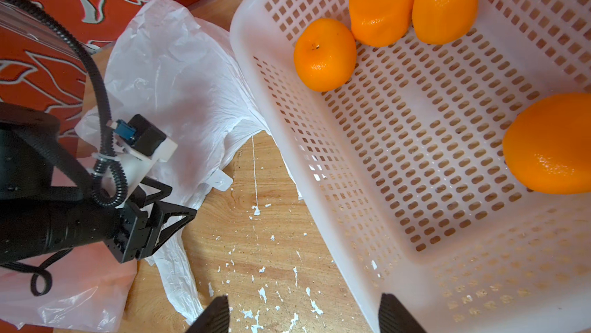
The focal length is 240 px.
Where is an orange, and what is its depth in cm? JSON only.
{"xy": [576, 139], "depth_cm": 17.0}
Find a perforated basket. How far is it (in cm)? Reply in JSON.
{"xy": [509, 266], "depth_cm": 17.6}
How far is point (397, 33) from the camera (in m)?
0.26
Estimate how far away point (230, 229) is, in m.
0.36
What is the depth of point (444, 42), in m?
0.24
